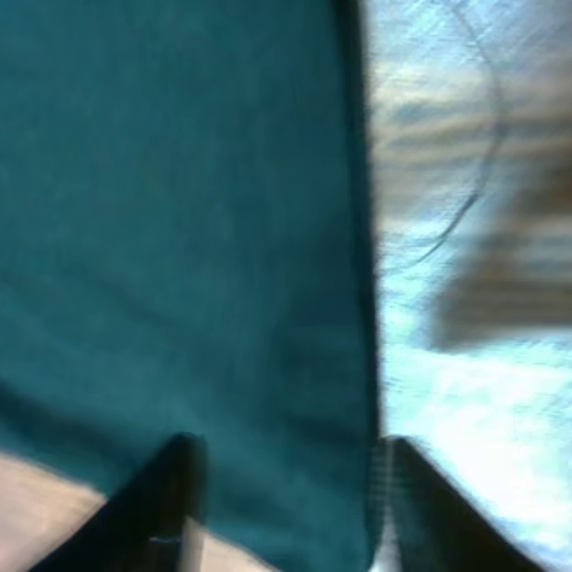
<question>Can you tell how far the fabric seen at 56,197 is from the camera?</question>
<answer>5.2 in.</answer>
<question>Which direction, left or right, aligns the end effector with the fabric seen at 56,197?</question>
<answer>Left.</answer>
